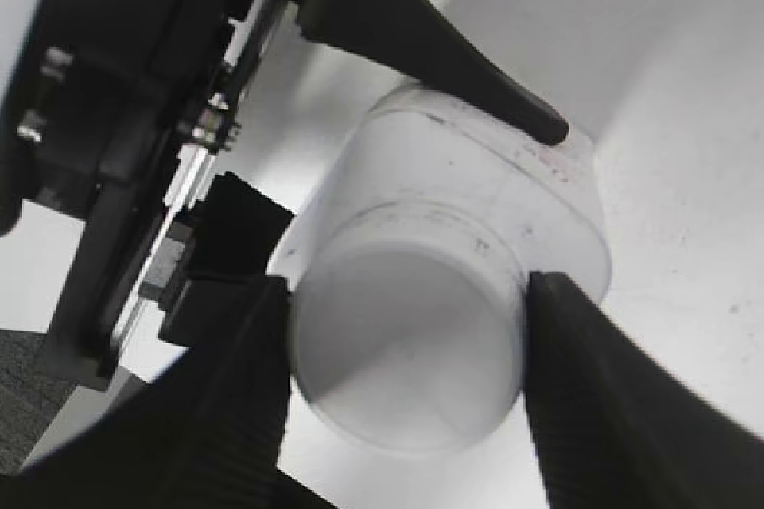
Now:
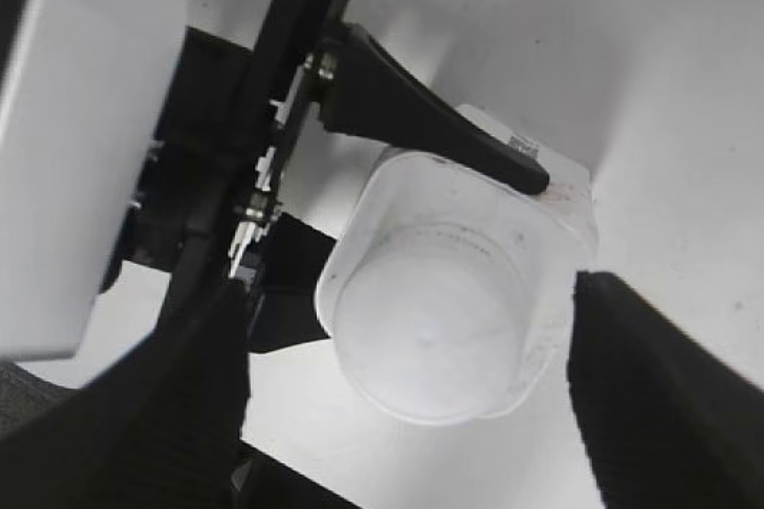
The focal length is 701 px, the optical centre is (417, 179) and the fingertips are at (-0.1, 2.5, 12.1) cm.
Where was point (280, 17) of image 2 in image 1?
out of view
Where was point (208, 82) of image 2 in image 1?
out of view
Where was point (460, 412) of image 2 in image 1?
[436, 447]
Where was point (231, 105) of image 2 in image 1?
[171, 17]
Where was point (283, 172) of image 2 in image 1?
[243, 93]
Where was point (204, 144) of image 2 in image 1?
[128, 64]
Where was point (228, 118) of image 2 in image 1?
[165, 34]
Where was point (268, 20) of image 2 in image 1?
out of view
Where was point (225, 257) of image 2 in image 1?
[158, 206]
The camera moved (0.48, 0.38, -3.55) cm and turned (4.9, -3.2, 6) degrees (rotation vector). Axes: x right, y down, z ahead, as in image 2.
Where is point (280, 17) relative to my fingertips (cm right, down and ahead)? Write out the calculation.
Match in image 1: out of view, so can't triangulate
Depth by eye ≈ 17.3 cm
Right of the camera = (x - centre x) · depth / focal length = (280 - 417) · 17.3 / 701 = -3.4 cm
Down from the camera = (y - centre y) · depth / focal length = (17 - 179) · 17.3 / 701 = -4.0 cm
Offset = (right, down, depth) - fingertips = (-3.4, -4.0, 17.3) - (-0.1, 2.5, 12.1) = (-3.3, -6.5, 5.2) cm
Is that point where the fingertips would close? no
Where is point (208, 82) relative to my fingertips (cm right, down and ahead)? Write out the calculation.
Match in image 1: out of view, so can't triangulate
Depth by eye ≈ 16.8 cm
Right of the camera = (x - centre x) · depth / focal length = (208 - 417) · 16.8 / 701 = -5.0 cm
Down from the camera = (y - centre y) · depth / focal length = (82 - 179) · 16.8 / 701 = -2.3 cm
Offset = (right, down, depth) - fingertips = (-5.0, -2.3, 16.8) - (-0.1, 2.5, 12.1) = (-4.9, -4.8, 4.7) cm
Is that point where the fingertips would close? no
